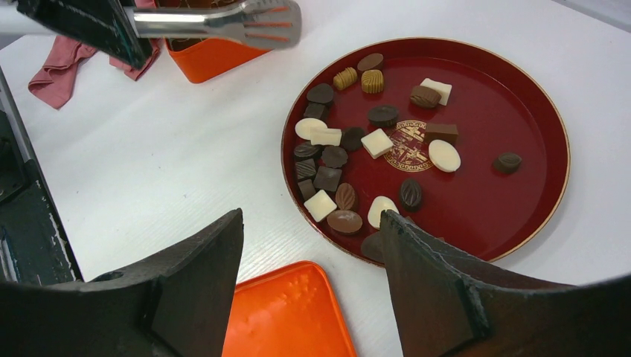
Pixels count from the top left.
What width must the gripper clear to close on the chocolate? 2.9cm
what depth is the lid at 31.7cm
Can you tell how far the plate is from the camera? 34.1cm
